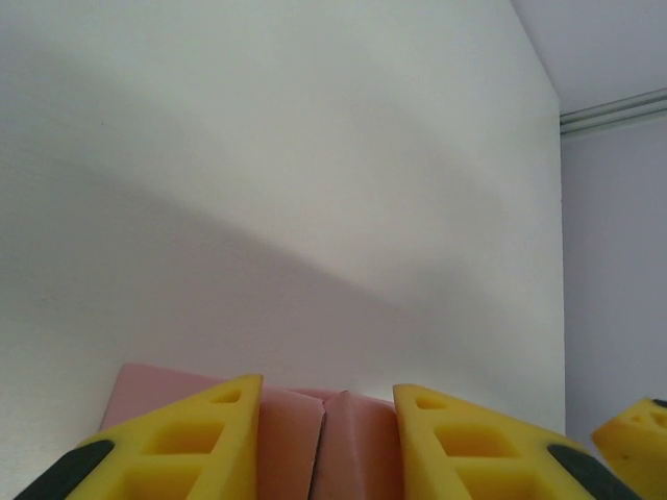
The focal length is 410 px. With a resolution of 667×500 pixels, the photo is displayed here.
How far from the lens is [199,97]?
0.18 metres

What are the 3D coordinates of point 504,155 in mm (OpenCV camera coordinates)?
(200, -108, 464)

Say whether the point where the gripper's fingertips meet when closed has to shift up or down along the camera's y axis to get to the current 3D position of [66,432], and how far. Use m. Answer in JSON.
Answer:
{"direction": "down", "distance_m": 0.025}

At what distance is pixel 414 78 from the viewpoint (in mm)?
318

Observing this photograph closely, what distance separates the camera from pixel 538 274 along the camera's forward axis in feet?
1.75

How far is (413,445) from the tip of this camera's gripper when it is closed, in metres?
0.03

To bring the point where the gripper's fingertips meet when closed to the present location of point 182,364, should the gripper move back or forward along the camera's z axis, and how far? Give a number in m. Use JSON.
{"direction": "forward", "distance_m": 0.070}

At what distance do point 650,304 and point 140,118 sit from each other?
768 mm

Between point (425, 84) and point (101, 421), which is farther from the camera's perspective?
point (425, 84)

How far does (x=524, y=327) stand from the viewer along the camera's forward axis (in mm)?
482

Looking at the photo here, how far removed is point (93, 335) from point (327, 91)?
7.01 inches

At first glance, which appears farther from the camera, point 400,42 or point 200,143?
point 400,42

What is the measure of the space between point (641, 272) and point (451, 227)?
50.9 centimetres

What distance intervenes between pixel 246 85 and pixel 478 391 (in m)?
0.33

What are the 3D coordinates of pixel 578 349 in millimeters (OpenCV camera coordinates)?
(421, 168, 685)

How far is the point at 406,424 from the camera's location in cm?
7.1

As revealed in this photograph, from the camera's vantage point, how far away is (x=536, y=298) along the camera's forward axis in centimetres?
52.1

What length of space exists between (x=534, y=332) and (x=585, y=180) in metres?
0.41

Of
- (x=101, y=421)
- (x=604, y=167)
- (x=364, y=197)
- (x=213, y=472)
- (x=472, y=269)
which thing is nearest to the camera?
(x=213, y=472)

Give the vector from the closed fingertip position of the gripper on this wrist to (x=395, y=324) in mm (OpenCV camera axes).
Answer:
(43, 16, 185)

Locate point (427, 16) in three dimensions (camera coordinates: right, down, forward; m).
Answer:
(0.083, -0.198, 0.344)

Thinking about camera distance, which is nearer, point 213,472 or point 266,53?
point 213,472

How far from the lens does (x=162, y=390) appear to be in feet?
0.51

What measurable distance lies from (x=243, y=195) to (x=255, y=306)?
0.05 metres

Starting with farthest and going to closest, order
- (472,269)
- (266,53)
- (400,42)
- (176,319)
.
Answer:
(472,269) → (400,42) → (266,53) → (176,319)

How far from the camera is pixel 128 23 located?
0.508ft

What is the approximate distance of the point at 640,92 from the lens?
2.380ft
